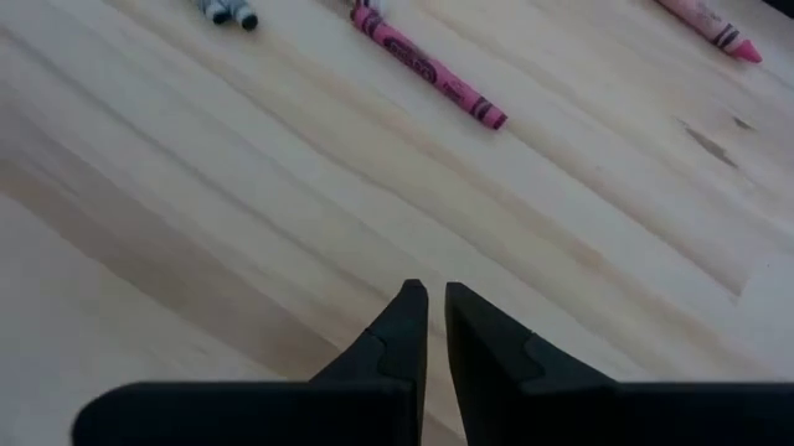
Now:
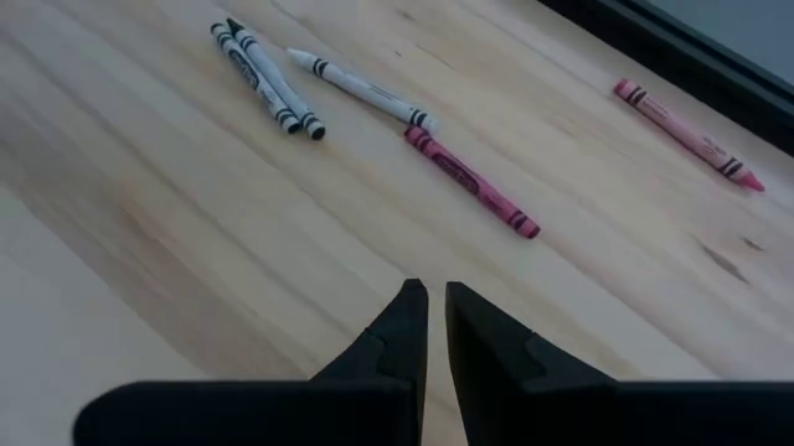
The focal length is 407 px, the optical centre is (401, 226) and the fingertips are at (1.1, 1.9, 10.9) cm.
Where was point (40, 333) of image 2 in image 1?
out of view
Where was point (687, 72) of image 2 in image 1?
out of view
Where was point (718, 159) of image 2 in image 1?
[713, 27]
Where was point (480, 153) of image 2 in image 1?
[437, 34]
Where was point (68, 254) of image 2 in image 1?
out of view
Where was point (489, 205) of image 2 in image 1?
[449, 93]
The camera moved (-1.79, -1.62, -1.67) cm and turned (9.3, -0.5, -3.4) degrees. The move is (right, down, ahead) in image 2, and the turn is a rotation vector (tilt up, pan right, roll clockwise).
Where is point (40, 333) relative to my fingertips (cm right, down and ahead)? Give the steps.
Same point in image 1: out of view, so can't triangulate
Depth ~ 16.8 cm
Right of the camera ~ -15.1 cm
Down from the camera ~ 4.5 cm
Offset = (right, down, depth) - fingertips = (-15.1, 4.5, 16.8) - (1.1, 1.9, 10.9) = (-16.2, 2.6, 5.9) cm
Between the fingers? no
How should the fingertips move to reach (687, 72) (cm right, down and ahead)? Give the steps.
Same point in image 1: out of view, so can't triangulate
Depth ~ 22.3 cm
Right of the camera ~ 15.9 cm
Down from the camera ~ -8.6 cm
Offset = (right, down, depth) - fingertips = (15.9, -8.6, 22.3) - (1.1, 1.9, 10.9) = (14.8, -10.5, 11.4) cm
Between the fingers? no
